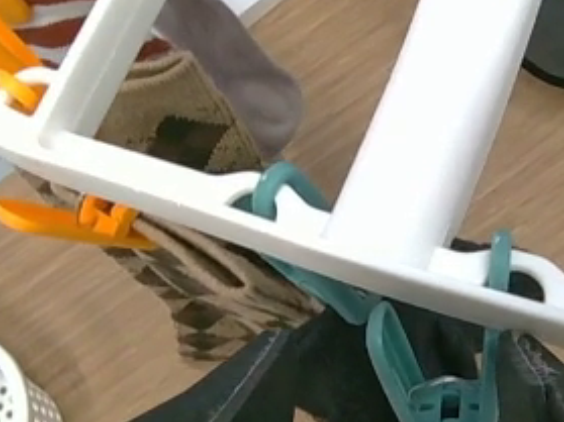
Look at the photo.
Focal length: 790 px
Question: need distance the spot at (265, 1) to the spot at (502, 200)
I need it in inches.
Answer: Around 11.1 in.

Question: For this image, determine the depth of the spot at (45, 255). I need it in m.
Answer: Around 0.690 m.

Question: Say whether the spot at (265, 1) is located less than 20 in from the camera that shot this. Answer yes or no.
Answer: No.

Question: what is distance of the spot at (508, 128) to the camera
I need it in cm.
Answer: Around 59.0 cm.

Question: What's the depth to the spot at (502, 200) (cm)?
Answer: Around 56.8 cm.

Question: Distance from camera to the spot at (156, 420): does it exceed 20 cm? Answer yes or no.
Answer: No.

